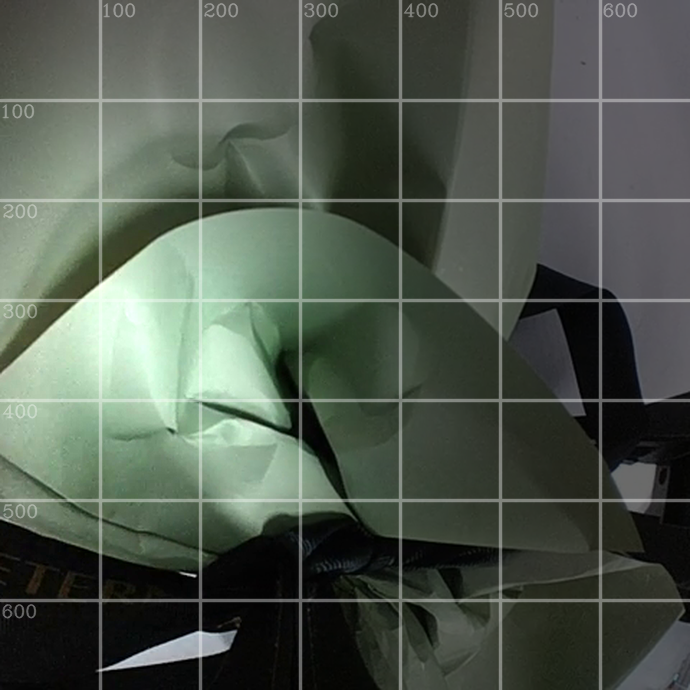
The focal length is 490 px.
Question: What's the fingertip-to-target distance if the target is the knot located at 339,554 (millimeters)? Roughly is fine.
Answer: 12 mm

